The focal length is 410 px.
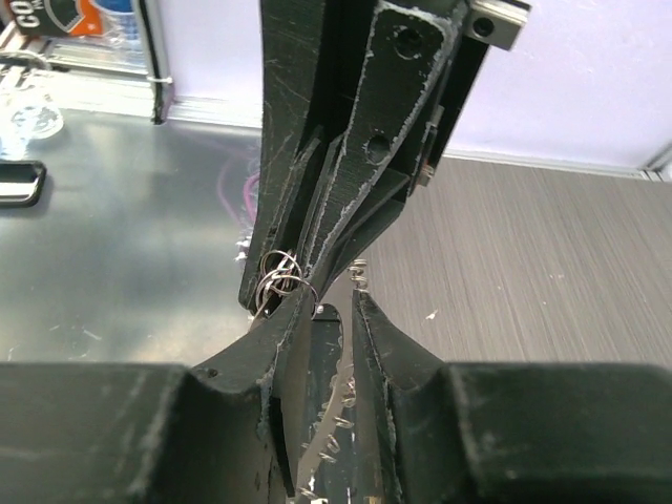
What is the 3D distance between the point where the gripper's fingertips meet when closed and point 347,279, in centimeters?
42.0

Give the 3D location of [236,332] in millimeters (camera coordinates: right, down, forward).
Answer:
(-122, 98, 499)

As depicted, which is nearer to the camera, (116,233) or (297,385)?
(297,385)

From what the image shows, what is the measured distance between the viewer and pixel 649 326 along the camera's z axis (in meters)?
0.626

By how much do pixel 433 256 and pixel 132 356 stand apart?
0.422 metres

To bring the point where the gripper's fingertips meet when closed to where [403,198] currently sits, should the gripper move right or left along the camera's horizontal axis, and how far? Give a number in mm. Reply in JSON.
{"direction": "right", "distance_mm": 33}

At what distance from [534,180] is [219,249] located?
58.4 centimetres

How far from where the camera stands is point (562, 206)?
2.425 feet

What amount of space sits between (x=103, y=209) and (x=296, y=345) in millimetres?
552

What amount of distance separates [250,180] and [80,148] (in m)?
0.254

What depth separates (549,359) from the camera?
0.561 m

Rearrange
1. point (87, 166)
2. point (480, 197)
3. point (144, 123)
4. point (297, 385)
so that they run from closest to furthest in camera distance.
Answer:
point (297, 385)
point (87, 166)
point (144, 123)
point (480, 197)

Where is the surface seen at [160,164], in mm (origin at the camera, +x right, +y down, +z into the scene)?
(-267, -131, 617)

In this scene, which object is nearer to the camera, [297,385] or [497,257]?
[297,385]

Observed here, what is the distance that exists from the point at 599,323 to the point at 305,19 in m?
0.660

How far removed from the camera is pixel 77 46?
72.7cm

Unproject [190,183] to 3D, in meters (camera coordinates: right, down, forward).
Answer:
(-0.218, -0.101, 0.609)

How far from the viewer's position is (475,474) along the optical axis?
32 millimetres

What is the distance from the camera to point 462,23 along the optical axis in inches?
4.51

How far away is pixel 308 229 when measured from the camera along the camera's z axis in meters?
0.147

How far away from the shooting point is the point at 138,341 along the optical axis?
470 millimetres

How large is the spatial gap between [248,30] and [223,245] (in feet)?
1.071

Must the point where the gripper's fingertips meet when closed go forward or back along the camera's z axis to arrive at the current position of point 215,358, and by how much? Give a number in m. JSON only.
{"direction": "back", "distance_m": 0.064}

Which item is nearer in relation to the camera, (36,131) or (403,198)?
(403,198)

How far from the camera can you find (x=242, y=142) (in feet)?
2.206

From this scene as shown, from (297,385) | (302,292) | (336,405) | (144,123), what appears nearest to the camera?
(297,385)

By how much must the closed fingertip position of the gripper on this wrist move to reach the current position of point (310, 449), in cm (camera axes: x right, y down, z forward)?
(-2.7, 19.8, 29.7)
